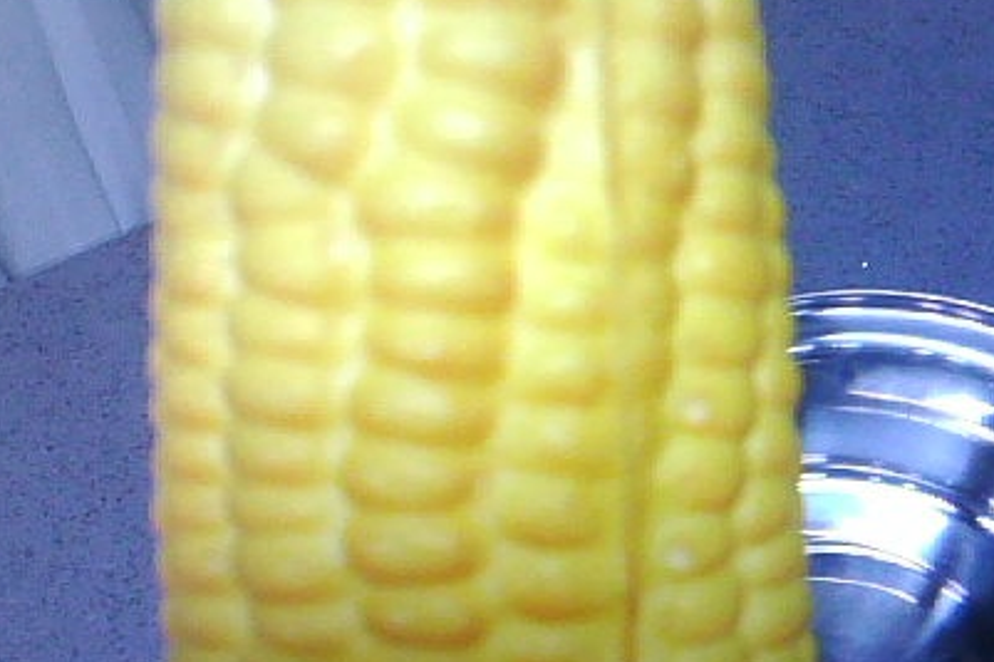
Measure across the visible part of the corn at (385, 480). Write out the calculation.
Physical size ≈ 4.4 cm
Endpoints: (156, 488), (795, 467)
Size in pixels = √((795 − 156)² + (488 − 467)²) = 639 px
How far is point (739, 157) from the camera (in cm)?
8.2
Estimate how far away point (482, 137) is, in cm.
7.3
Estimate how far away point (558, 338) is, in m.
0.07
